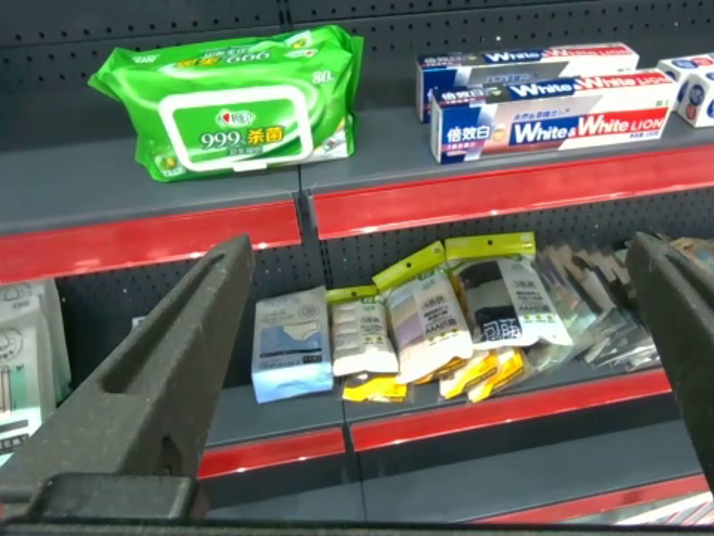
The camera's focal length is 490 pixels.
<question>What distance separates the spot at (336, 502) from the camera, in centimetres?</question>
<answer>95.7 cm</answer>
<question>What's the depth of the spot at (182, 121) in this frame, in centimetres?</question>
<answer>40.2 cm</answer>
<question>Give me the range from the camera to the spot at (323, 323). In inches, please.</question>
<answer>30.3 in</answer>
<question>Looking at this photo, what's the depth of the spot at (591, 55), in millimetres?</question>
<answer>456 mm</answer>
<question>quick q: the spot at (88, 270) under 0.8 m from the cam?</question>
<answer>yep</answer>
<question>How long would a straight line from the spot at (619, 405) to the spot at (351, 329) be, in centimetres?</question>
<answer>59.5 cm</answer>
